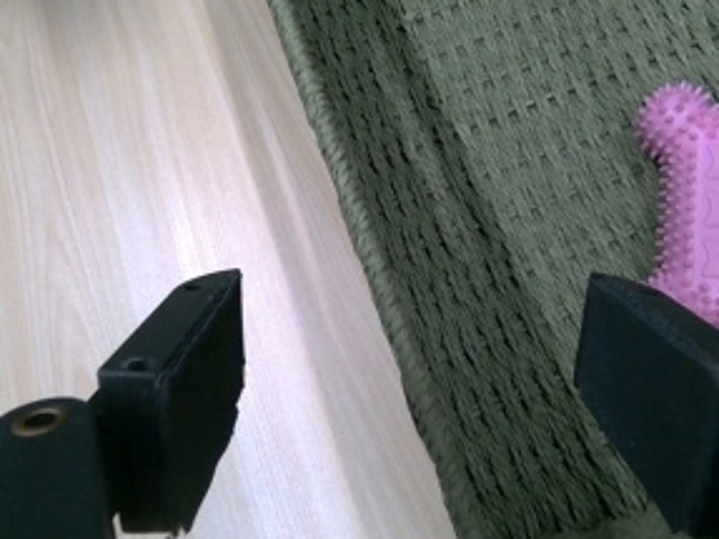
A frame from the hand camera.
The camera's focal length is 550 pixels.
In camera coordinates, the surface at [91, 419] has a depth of sixty-seven millimetres.
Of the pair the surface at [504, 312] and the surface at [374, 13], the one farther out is the surface at [374, 13].
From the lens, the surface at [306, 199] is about two hundred eighty-one millimetres away.
